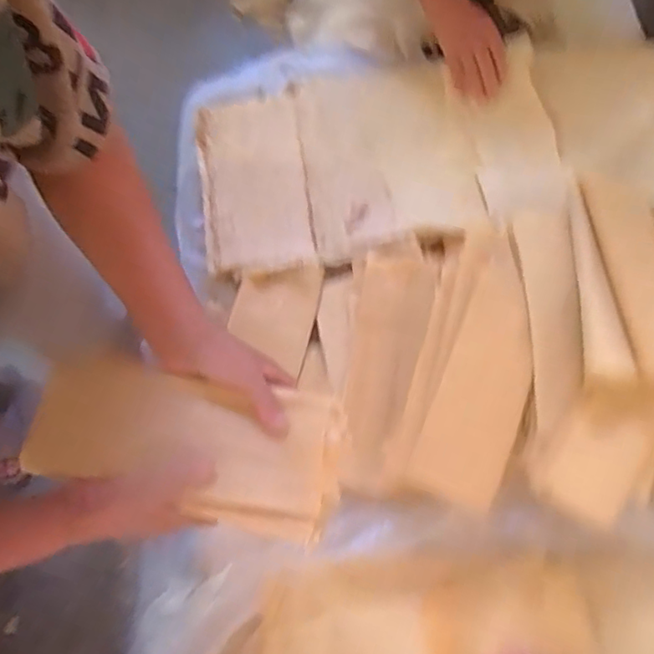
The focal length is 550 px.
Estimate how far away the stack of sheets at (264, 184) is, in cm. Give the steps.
Endpoints: (239, 101), (264, 272)
True size: about 25.4 cm
Apparent size = sqrt((264 - 239)^2 + (272 - 101)^2) = 173 px
Depth = focal length * true size / apparent size = 550 * 25.4 / 173 = 80.8 cm
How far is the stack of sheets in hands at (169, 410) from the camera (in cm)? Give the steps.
Endpoints: (34, 414), (339, 476)
True size: about 27.6 cm
Apparent size = sqrt((339 - 34)^2 + (476 - 414)^2) = 311 px
Depth = focal length * true size / apparent size = 550 * 27.6 / 311 = 48.8 cm
